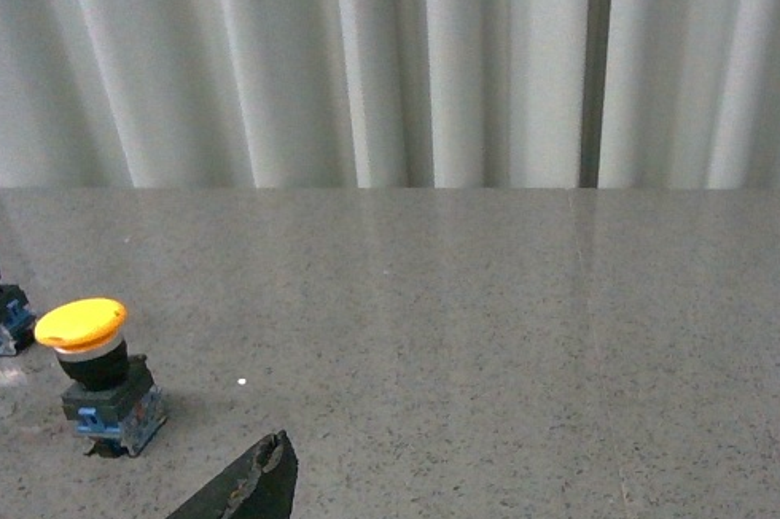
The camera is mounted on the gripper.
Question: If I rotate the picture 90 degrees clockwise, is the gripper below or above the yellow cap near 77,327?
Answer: below

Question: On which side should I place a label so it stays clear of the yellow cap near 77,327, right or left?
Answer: right

